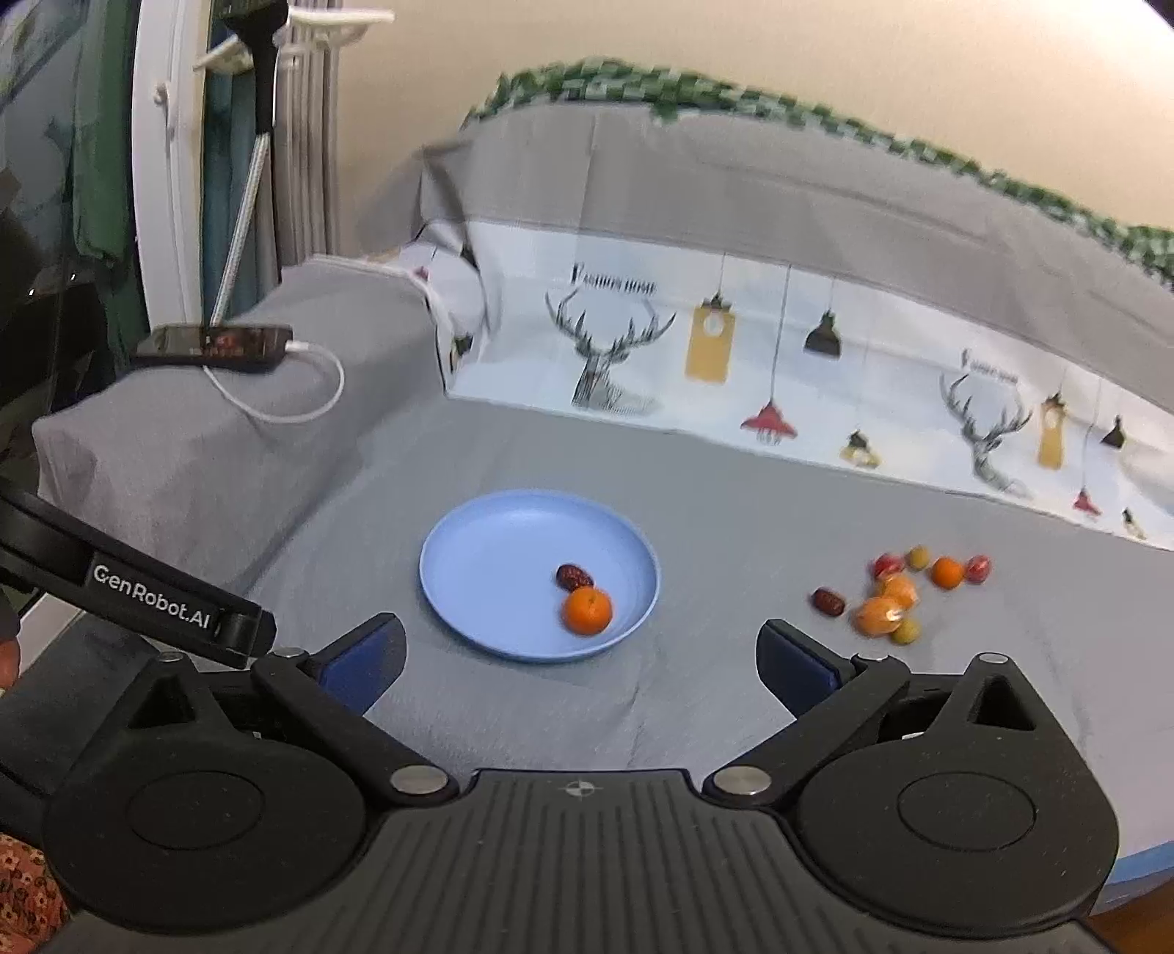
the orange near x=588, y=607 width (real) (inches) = 1.5
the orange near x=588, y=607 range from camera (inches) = 16.3
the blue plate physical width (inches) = 7.8
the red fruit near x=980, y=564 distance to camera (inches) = 19.4
